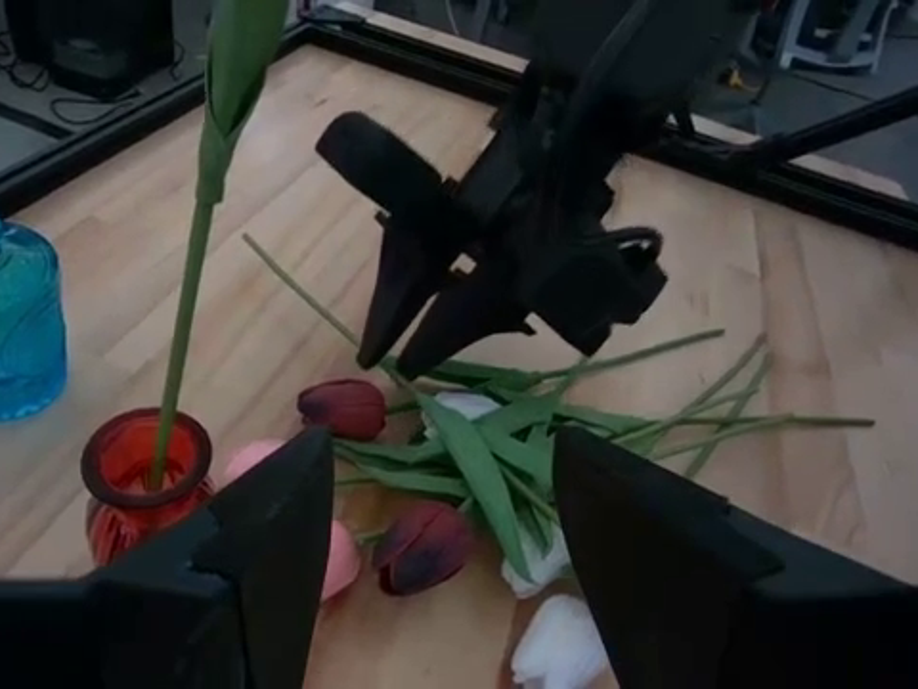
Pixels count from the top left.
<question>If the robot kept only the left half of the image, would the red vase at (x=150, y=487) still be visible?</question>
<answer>yes</answer>
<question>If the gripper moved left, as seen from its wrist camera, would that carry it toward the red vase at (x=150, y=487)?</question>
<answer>yes</answer>
